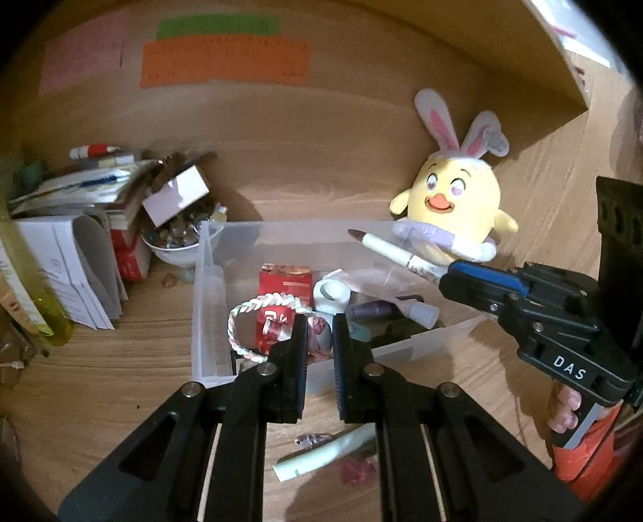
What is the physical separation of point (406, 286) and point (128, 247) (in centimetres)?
34.4

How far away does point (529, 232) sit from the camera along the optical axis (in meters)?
0.286

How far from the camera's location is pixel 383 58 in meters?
0.247

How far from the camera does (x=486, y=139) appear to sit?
0.294m

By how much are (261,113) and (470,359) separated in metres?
0.393

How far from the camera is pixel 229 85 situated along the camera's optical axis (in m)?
0.222

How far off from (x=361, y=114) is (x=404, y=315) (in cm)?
27.1

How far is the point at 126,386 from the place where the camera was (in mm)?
148

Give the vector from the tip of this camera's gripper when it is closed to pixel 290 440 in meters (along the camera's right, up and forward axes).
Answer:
(-0.025, -0.108, 0.026)

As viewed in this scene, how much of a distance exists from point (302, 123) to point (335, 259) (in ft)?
0.603

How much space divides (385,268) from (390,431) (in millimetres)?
302

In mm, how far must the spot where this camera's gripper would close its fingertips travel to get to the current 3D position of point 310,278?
128

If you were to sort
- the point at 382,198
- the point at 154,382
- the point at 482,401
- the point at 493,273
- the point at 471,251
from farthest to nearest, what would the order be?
the point at 382,198
the point at 471,251
the point at 482,401
the point at 154,382
the point at 493,273

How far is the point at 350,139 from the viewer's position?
0.323 m

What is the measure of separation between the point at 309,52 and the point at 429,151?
0.865ft

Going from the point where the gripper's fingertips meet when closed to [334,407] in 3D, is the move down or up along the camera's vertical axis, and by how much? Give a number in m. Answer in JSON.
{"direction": "down", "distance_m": 0.092}

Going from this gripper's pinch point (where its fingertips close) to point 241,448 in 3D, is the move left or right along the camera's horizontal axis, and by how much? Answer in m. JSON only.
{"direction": "left", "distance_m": 0.020}

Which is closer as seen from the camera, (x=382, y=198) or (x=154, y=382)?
(x=154, y=382)

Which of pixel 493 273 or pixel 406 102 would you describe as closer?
pixel 493 273

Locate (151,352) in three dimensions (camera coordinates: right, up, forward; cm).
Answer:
(-16.3, -8.8, 18.3)

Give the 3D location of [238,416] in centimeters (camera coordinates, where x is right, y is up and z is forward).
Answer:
(-2.3, -4.4, 5.6)

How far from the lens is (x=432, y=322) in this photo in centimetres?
20.9

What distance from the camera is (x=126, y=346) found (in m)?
0.177

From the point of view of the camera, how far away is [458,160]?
0.973 feet

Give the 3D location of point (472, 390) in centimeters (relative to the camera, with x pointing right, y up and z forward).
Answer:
(16.6, -14.3, 20.8)

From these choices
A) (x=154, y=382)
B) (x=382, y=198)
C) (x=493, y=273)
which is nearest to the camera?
(x=493, y=273)

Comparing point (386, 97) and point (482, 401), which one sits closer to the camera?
point (482, 401)
